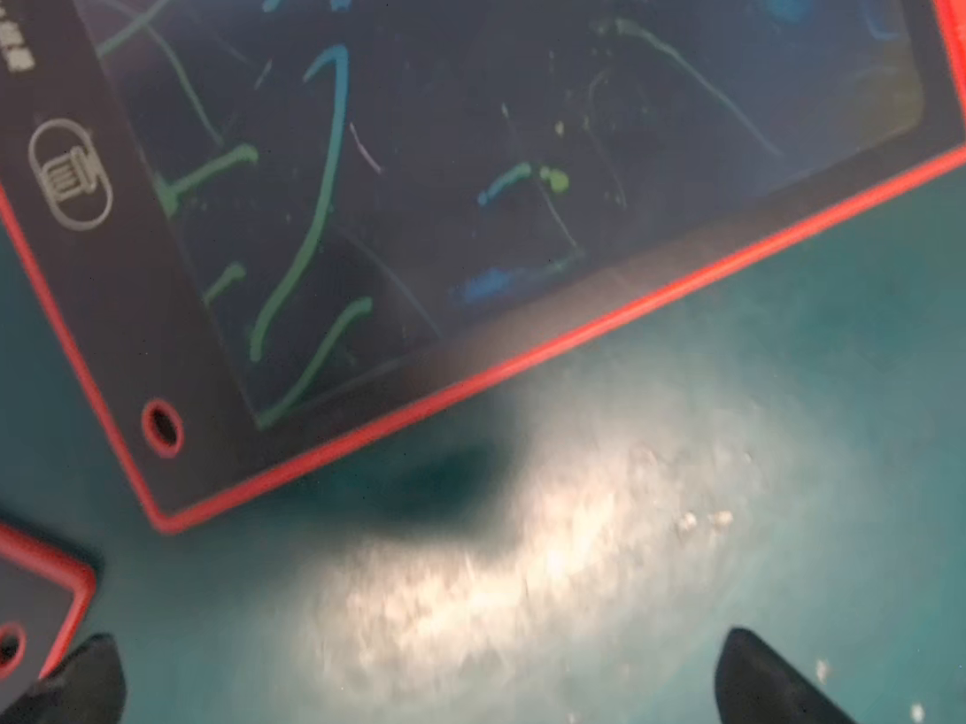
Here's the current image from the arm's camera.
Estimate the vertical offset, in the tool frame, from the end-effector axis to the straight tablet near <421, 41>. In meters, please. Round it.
up: 0.08
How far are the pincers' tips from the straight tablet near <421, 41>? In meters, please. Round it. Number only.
0.11
